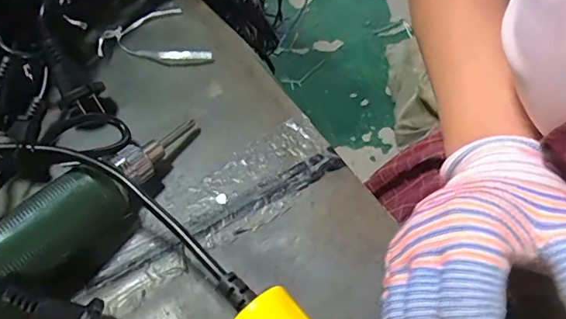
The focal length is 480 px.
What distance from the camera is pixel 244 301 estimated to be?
213mm

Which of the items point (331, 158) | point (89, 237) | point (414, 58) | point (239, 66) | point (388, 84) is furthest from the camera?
point (388, 84)

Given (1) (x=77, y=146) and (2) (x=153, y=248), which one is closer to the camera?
(2) (x=153, y=248)

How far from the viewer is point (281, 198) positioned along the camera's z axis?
298 millimetres

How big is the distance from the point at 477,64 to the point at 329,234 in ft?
0.443

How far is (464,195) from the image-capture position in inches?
9.28

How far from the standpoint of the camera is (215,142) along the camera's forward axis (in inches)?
12.90

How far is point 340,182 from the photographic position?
0.992ft

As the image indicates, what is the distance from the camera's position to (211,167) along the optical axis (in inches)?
12.35

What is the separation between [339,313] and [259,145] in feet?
0.408

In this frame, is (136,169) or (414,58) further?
(414,58)

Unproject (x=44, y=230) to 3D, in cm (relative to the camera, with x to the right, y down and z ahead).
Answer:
(-12.9, 3.9, 25.3)

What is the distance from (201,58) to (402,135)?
0.830 meters

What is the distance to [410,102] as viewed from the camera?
3.780 feet

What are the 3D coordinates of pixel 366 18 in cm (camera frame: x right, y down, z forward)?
(25.7, -43.7, 152.8)

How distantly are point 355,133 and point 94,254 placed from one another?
1.076m

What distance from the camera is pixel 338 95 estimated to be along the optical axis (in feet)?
4.518

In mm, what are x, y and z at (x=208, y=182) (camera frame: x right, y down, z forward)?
(-49, 15, 307)

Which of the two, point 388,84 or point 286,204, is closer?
point 286,204

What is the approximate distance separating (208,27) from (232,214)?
17.2 cm

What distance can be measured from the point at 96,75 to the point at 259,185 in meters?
0.159

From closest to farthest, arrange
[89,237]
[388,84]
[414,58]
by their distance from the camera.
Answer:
1. [89,237]
2. [414,58]
3. [388,84]

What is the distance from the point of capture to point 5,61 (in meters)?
0.320
